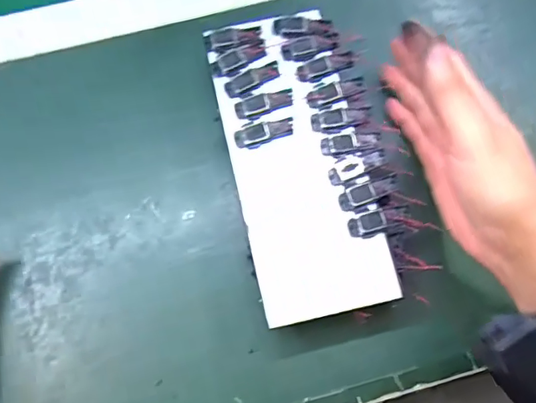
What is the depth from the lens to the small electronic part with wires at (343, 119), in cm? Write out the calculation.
Edges: (311, 125), (368, 114)
True size across the line of sight ≈ 3.8 cm
Size in the image = sqrt((368 - 311)^2 + (125 - 114)^2) = 58 px
Focal length ≈ 500 px
Depth = focal length * true size / size in the image = 500 * 3.8 / 58 = 32.8 cm
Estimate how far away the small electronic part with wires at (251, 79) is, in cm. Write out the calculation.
Edges: (226, 93), (277, 65)
True size across the line of sight ≈ 3.8 cm
Size in the image = sqrt((277 - 226)^2 + (93 - 65)^2) = 58 px
Depth = focal length * true size / size in the image = 500 * 3.8 / 58 = 32.8 cm
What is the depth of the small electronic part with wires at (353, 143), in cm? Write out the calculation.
Edges: (320, 148), (379, 138)
True size across the line of sight ≈ 3.8 cm
Size in the image = sqrt((379 - 320)^2 + (148 - 138)^2) = 60 px
Depth = focal length * true size / size in the image = 500 * 3.8 / 60 = 31.7 cm
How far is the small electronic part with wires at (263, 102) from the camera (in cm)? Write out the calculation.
Edges: (235, 113), (292, 93)
True size across the line of sight ≈ 3.9 cm
Size in the image = sqrt((292 - 235)^2 + (113 - 93)^2) = 60 px
Depth = focal length * true size / size in the image = 500 * 3.9 / 60 = 32.5 cm
